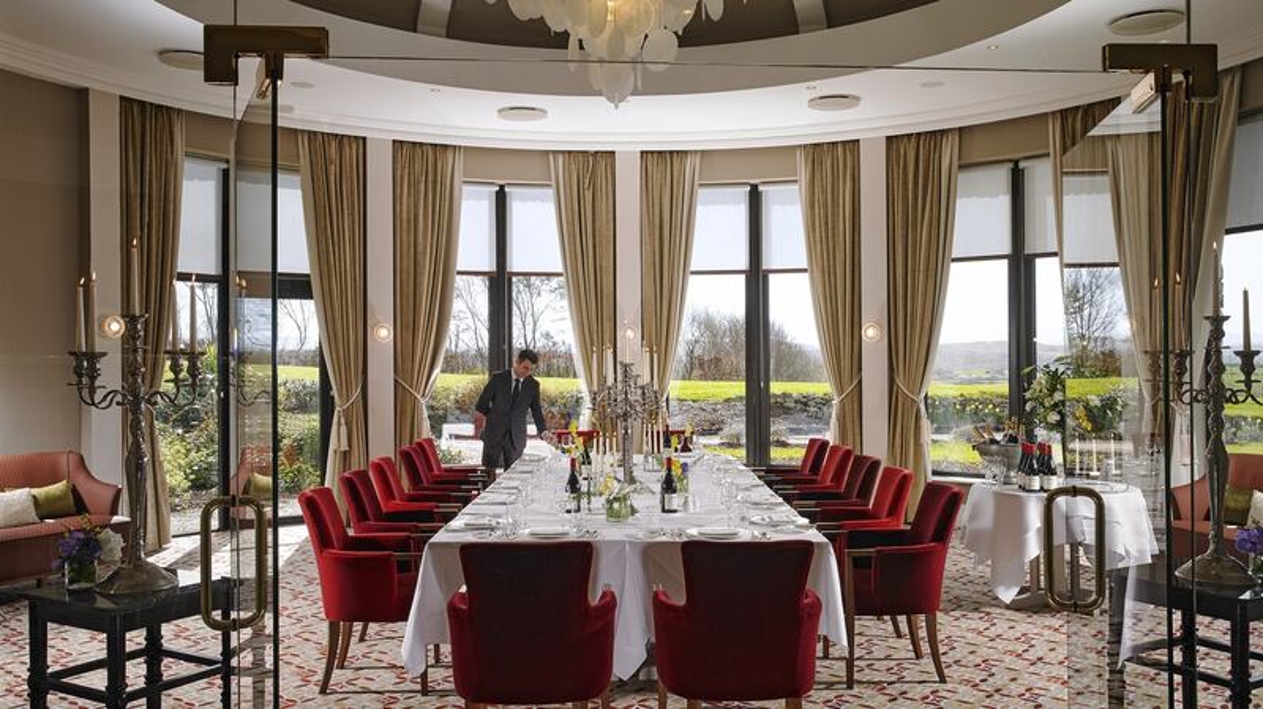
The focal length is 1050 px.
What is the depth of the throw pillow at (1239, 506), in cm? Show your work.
Edge pixels: (1239, 488), (1239, 525)
Actual size ≈ 16.4 cm
Size in pixels = 525 - 488 = 37 px
Distance from the camera = focal length · actual size / size in pixels = 1050 · 16.4 / 37 = 465.4 cm
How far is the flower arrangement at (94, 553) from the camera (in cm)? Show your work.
Edge pixels: (86, 517), (86, 588)
Actual size ≈ 29.3 cm
Size in pixels = 588 - 517 = 71 px
Distance from the camera = focal length · actual size / size in pixels = 1050 · 29.3 / 71 = 433.3 cm
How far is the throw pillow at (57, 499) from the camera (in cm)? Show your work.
Edge pixels: (34, 505), (76, 496)
Actual size ≈ 25.2 cm
Size in pixels = √((76 - 34)² + (505 - 496)²) = 43 px
Distance from the camera = focal length · actual size / size in pixels = 1050 · 25.2 / 43 = 615.3 cm
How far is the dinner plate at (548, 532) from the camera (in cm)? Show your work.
Edge pixels: (526, 532), (570, 532)
Actual size ≈ 19.6 cm
Size in pixels = 570 - 526 = 44 px
Distance from the camera = focal length · actual size / size in pixels = 1050 · 19.6 / 44 = 467.7 cm
